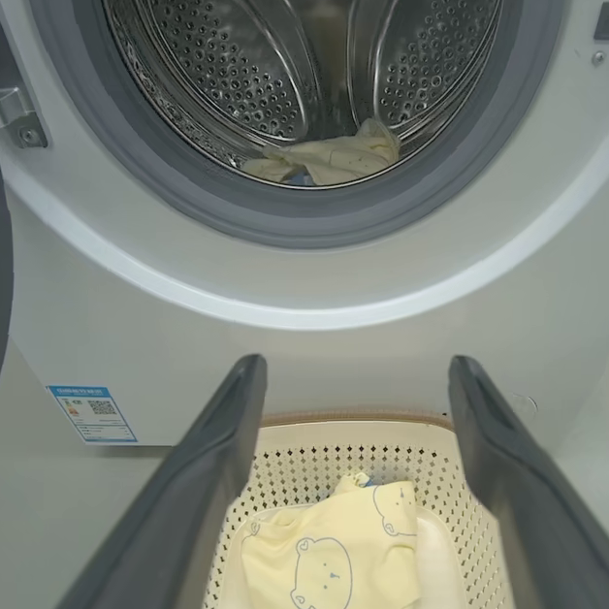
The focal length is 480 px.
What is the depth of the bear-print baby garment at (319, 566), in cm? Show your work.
Real size ≈ 17.5 cm
Edge pixels: (245, 572), (414, 560)
Size in pixels = sqrt((414 - 245)^2 + (572 - 560)^2) = 169 px
Distance = focal length * real size / size in pixels = 480 * 17.5 / 169 = 49.7 cm
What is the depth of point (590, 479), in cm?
56.4
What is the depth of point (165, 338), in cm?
45.6
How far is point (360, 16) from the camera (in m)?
0.56
